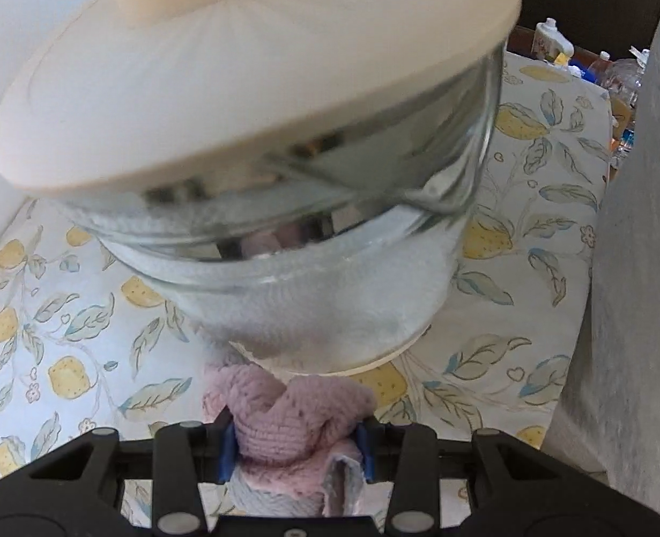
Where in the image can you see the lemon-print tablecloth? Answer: column 45, row 348
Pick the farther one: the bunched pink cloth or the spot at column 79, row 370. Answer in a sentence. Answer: The spot at column 79, row 370 is deeper.
